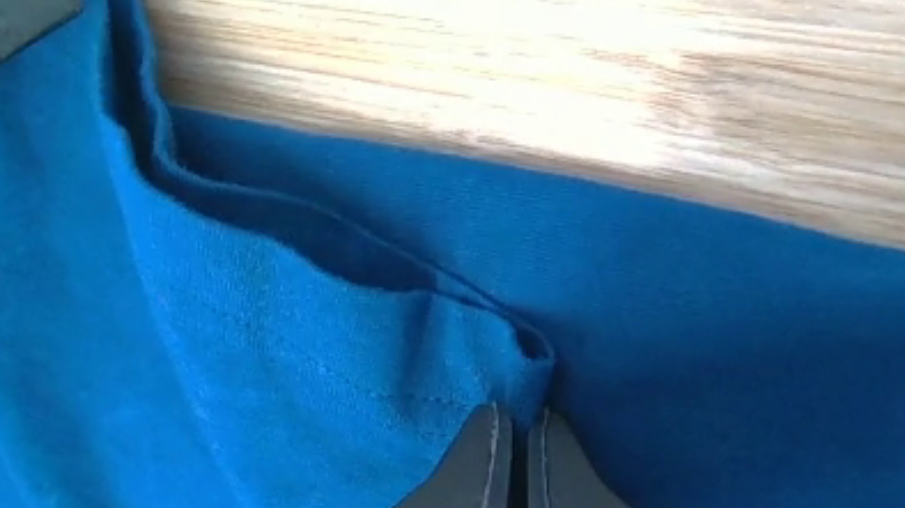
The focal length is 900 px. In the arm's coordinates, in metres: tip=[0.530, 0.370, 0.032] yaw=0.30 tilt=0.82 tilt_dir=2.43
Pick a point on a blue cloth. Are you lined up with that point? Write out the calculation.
Blue cloth: pixel (134, 322)
Going straight down, the gripper lands at: (521, 429)
Offset right in the picture ~ -0.093 m
Offset up in the picture ~ 0.008 m
Picture right, in the arm's axes = (cos(yaw), sin(yaw)) = (cos(0.30), sin(0.30)) = (0.955, 0.296)
Picture up, in the arm's axes = (-sin(yaw), cos(yaw)) = (-0.296, 0.955)
Move = offset right * picture right + offset up * picture up = -0.093 * (0.955, 0.296) + 0.008 * (-0.296, 0.955) = (-0.091, -0.020) m
New position = tip + move = (0.530, 0.370) + (-0.091, -0.020) = (0.439, 0.350) m
Distance to move = sqrt((-0.091)**2 + (-0.020)**2) = 0.093 m
Lined up (within 0.02 m)? 0.093 >= 0.02, so no
